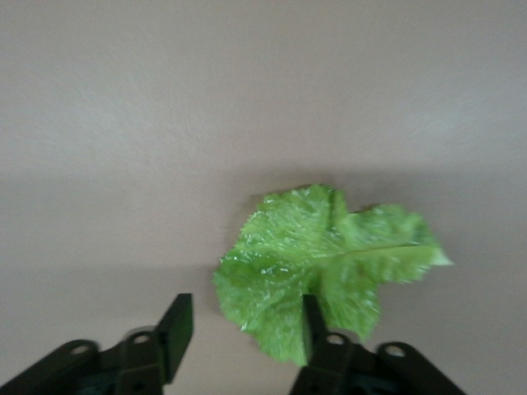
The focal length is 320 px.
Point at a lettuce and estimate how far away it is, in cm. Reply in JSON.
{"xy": [329, 263], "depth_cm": 19.6}
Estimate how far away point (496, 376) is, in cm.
25.0
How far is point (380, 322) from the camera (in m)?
0.241
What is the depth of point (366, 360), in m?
0.109
